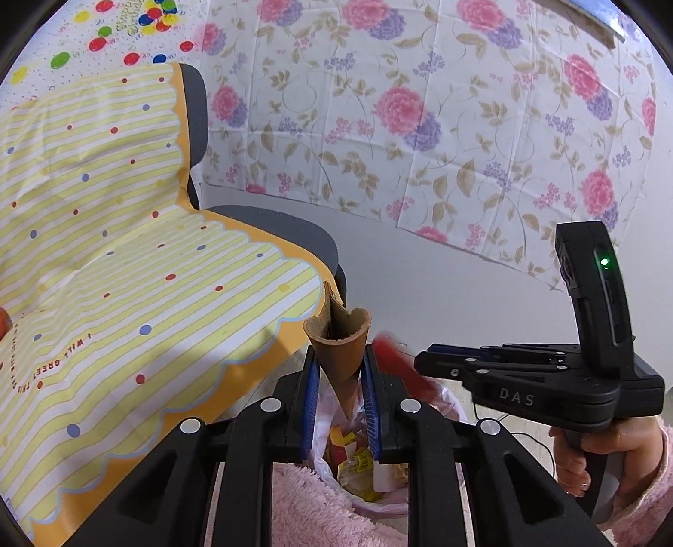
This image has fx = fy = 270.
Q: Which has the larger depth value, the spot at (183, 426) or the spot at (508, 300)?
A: spot at (508, 300)
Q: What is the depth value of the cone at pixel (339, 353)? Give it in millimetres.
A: 92
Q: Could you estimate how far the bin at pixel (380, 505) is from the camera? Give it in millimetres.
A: 247
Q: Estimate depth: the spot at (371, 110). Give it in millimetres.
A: 504
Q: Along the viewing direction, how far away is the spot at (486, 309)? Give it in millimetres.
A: 628
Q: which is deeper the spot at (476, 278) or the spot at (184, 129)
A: spot at (476, 278)
